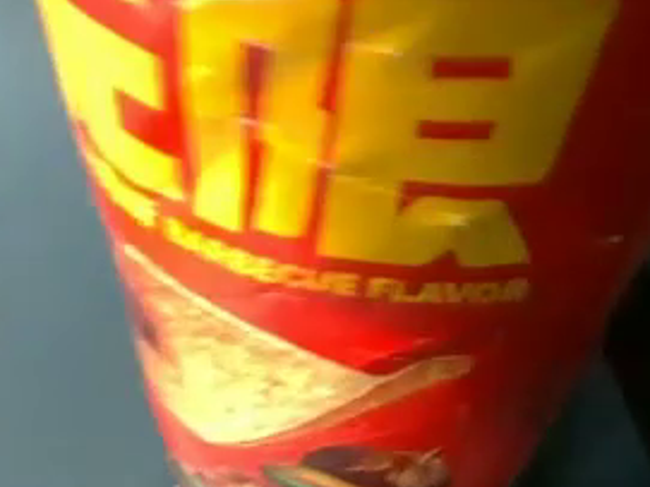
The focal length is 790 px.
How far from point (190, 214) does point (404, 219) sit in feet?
0.06

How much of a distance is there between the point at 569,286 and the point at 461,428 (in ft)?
0.08

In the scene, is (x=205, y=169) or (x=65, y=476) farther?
(x=65, y=476)

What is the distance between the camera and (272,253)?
70mm

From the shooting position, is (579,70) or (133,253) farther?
(133,253)

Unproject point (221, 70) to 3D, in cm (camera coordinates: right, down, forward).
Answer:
(-0.8, -1.3, 5.8)

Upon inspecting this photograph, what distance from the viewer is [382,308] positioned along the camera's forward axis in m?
0.07

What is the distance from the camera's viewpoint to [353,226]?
0.07m

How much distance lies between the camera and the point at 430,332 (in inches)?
3.06

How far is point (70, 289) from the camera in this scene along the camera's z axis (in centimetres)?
21.2

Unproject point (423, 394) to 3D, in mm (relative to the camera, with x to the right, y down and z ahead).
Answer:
(10, 16, 86)

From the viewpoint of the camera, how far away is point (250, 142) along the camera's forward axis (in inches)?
2.44

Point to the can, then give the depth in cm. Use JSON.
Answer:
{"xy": [310, 221], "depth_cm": 6.7}

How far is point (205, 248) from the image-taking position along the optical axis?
0.240 ft

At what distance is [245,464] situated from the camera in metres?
0.10

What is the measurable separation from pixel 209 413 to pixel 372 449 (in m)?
0.02

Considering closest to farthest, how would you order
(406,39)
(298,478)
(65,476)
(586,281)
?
(406,39) → (586,281) → (298,478) → (65,476)
